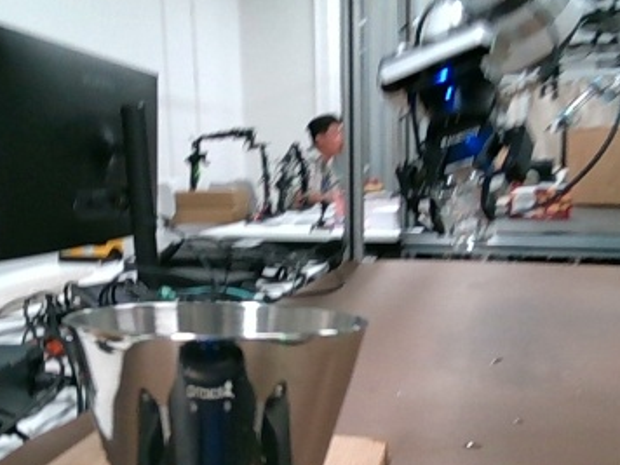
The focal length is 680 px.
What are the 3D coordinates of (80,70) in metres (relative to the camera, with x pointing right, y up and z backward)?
(-0.359, 0.252, -1.064)

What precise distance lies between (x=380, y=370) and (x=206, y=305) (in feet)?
2.04

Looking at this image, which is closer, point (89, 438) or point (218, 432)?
point (218, 432)

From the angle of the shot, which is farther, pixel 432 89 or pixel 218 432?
pixel 432 89

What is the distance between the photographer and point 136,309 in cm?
13.8

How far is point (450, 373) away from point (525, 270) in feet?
2.40

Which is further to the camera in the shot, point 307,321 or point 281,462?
point 307,321

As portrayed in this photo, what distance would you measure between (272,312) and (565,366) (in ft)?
2.22

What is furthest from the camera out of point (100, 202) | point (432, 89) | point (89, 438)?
point (100, 202)

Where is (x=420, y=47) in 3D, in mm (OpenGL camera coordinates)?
(107, 179, -687)

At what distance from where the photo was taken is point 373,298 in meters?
1.14

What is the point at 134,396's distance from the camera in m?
0.10

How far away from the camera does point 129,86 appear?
122.3cm

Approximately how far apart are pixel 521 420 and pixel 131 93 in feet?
3.00

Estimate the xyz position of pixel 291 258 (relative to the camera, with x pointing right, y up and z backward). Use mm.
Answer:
(-40, -58, -1453)

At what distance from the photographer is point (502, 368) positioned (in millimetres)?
743

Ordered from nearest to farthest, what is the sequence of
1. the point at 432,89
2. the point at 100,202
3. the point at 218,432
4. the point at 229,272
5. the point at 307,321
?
the point at 218,432 < the point at 307,321 < the point at 432,89 < the point at 100,202 < the point at 229,272

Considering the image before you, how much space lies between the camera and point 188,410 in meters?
0.09

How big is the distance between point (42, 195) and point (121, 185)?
0.23 meters

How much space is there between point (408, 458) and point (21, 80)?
0.73 metres

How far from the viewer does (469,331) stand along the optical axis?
0.91 metres

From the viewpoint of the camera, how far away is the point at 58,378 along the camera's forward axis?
67.9 centimetres

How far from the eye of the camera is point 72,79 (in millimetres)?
1041
